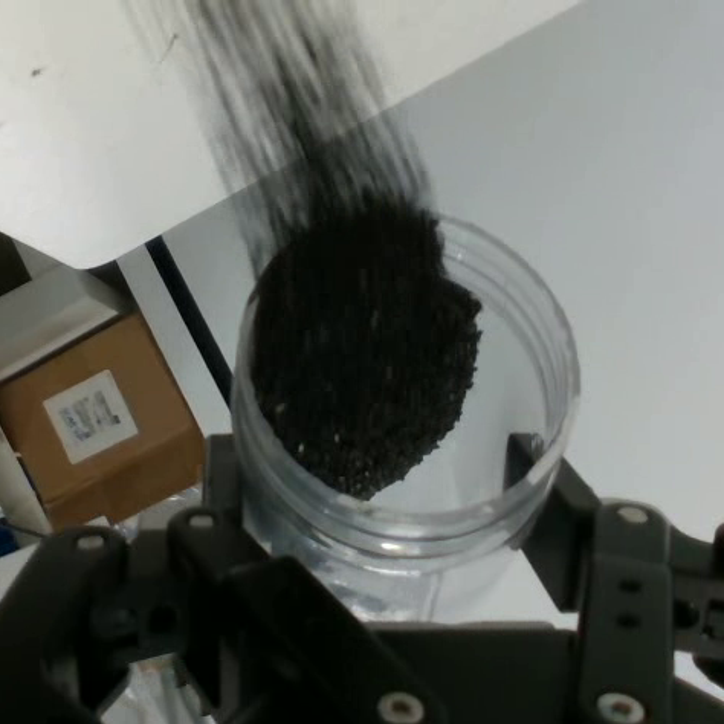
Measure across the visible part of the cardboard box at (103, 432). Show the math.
Actual span: about 24.0 cm
Endpoints: (62, 353), (142, 508)
Apparent span = sqrt((142 - 62)^2 + (508 - 353)^2) = 174 px
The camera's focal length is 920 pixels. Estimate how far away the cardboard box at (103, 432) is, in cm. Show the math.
Distance = focal length * actual span / apparent span = 920 * 24.0 / 174 = 126.9 cm
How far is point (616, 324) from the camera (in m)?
0.907
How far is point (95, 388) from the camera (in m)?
1.233
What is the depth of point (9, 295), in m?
1.115
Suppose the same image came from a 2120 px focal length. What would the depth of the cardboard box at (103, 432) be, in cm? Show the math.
Distance = focal length * actual span / apparent span = 2120 * 24.0 / 174 = 292.4 cm
